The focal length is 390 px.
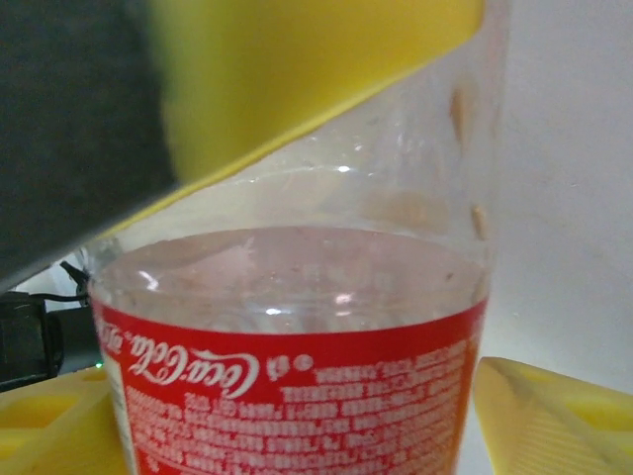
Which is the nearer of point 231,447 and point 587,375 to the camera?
point 231,447

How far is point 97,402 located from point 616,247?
0.625ft

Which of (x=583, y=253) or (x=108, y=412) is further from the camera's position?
(x=583, y=253)

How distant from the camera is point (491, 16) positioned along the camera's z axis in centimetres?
19.1

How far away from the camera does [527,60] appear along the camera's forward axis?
0.181 m

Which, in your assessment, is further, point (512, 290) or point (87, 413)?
point (512, 290)

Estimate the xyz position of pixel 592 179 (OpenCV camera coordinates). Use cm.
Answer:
(12.0, -2.5, 16.6)

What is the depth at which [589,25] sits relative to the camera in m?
0.167

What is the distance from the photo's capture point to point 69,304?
1.540 feet

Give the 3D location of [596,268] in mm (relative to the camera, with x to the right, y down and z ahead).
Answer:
(121, 13, 165)

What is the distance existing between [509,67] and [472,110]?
25 millimetres

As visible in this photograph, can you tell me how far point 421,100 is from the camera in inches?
8.37

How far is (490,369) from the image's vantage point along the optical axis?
0.285 ft

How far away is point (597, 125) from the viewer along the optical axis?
0.540 ft

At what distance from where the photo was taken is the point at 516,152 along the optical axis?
184mm

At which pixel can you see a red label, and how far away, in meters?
(298,397), 0.052 meters

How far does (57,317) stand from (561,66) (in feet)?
1.433
